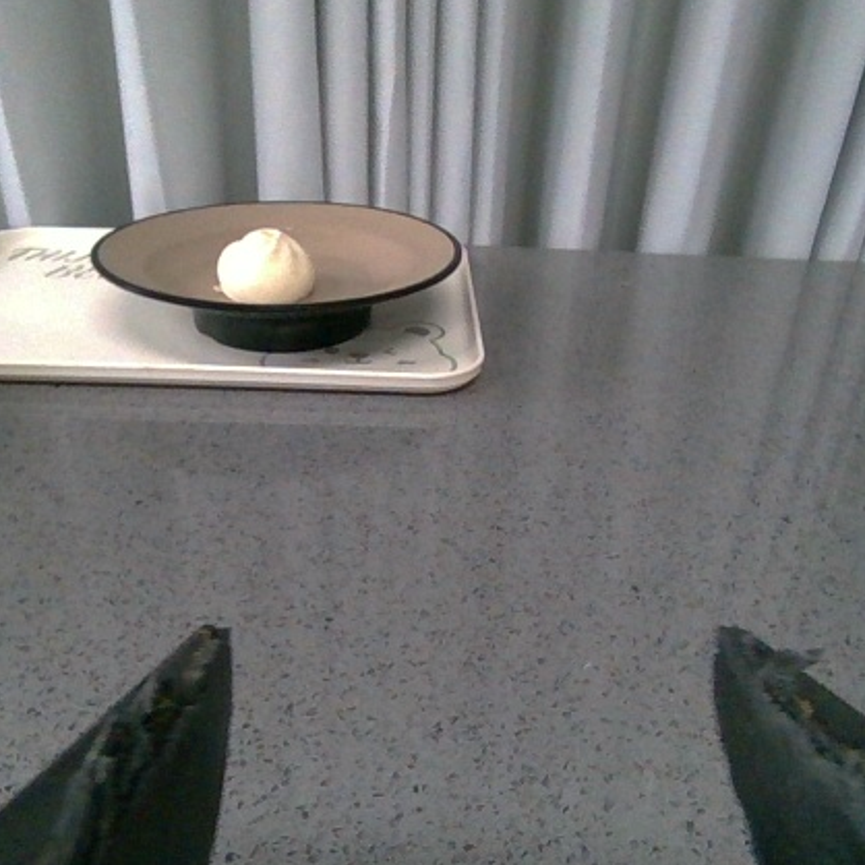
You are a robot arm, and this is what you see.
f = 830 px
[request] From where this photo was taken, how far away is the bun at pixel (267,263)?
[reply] approximately 18.9 inches
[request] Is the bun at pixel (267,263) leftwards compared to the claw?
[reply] yes
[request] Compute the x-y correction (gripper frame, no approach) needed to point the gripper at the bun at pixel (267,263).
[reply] 3.2 inches left, 2.7 inches down
